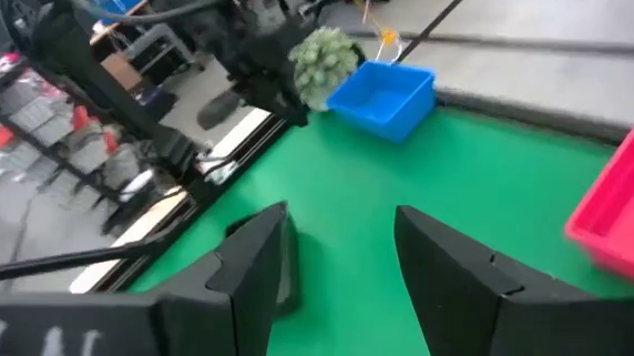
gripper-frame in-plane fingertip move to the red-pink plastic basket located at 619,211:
right: 27.6 centimeters / down: 10.3 centimeters
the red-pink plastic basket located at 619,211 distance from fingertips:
35.1 centimeters
